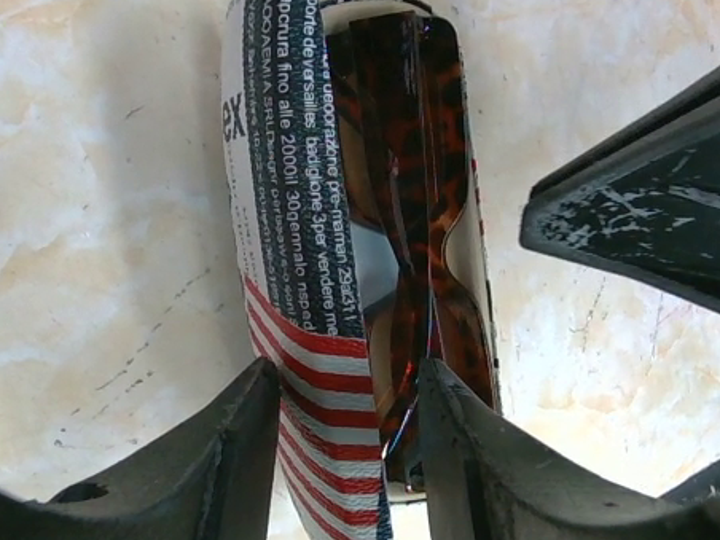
Prompt: Tell me the distance from the viewpoint to the spot at pixel (258, 324).
A: 304 mm
B: 644 mm
C: 144 mm
Response: C

Prompt: Tell me the distance from the viewpoint to the spot at pixel (376, 26).
A: 179 mm
B: 98 mm
Response: A

Prompt: Tell me the distance from the viewpoint to the spot at pixel (424, 27).
A: 179 mm
B: 361 mm
Response: A

Prompt: Tell me the distance from the viewpoint to the spot at pixel (680, 21).
A: 56 mm
B: 268 mm
C: 123 mm
Response: B

Prompt: Tell me the distance from the viewpoint to the spot at pixel (657, 333).
A: 28 mm
B: 129 mm
C: 274 mm
D: 60 mm
Response: C

Prompt: Tell me the distance from the viewpoint to the spot at pixel (82, 109).
A: 267 mm
B: 406 mm
C: 176 mm
Response: C

Prompt: Give me the range from the camera to the spot at pixel (682, 195).
A: 208 mm
B: 132 mm
C: 325 mm
D: 511 mm
Response: B

